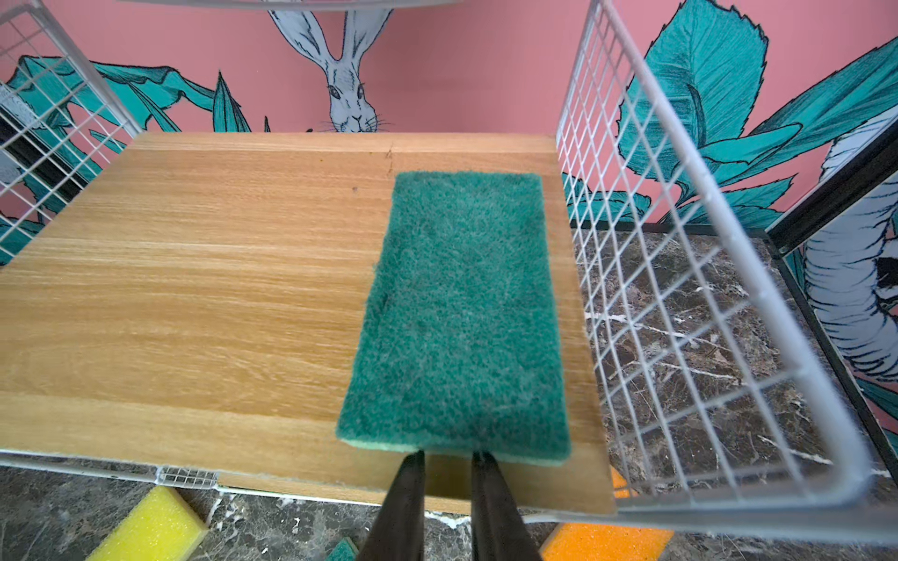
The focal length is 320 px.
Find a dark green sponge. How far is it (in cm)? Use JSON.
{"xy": [456, 384], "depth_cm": 9.7}
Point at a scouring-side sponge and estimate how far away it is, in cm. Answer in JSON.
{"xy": [160, 532], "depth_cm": 29.4}
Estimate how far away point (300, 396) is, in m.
0.120
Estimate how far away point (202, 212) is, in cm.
17.8
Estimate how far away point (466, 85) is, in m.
0.392
